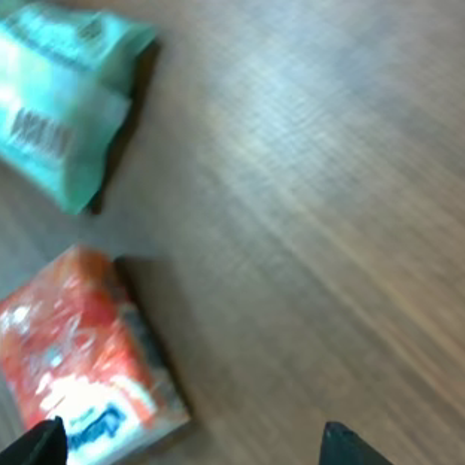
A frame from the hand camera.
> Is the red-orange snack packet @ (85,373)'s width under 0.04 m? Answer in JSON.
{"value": false}
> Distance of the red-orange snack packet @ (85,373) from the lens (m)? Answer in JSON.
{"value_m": 0.162}
